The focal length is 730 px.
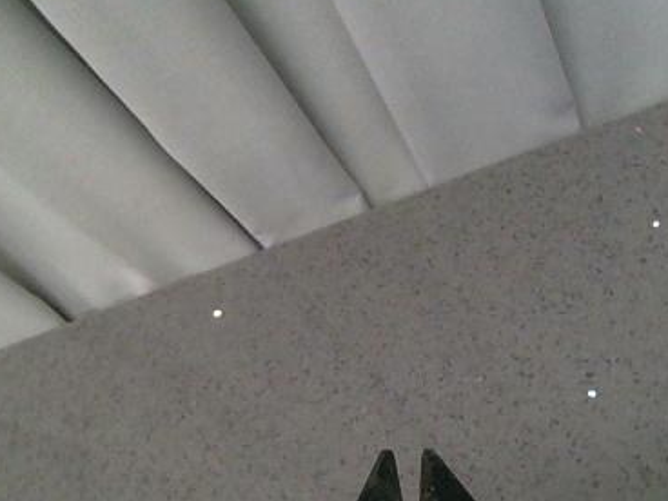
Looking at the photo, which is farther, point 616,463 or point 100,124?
point 100,124

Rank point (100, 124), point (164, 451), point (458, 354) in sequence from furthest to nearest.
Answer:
point (164, 451) > point (100, 124) > point (458, 354)

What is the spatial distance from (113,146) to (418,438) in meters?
0.240

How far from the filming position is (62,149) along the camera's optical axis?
1.388 feet

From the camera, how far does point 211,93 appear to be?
0.392 metres

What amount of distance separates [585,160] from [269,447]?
0.798 ft

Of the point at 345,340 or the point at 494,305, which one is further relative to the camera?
the point at 345,340

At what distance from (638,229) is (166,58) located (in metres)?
0.256

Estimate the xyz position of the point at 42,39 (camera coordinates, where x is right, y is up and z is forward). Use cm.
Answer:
(-14.8, 10.7, 37.3)

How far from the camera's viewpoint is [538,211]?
1.354ft

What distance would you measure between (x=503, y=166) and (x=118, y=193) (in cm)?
23.8

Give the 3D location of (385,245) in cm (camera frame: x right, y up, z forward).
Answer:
(3.2, 0.2, 45.2)

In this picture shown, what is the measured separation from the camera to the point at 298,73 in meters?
0.419

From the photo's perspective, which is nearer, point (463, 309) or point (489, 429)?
point (489, 429)

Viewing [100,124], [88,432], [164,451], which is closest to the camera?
[100,124]

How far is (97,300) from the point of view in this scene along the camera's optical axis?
0.559 m

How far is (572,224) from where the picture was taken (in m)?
0.397

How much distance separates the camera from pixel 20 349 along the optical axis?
1.873 ft

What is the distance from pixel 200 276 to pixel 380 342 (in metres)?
0.166

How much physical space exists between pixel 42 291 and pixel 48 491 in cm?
16.5

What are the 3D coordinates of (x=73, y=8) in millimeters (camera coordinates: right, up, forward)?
(-121, 112, 342)

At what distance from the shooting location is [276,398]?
424 millimetres

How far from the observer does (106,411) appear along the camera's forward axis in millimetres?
484
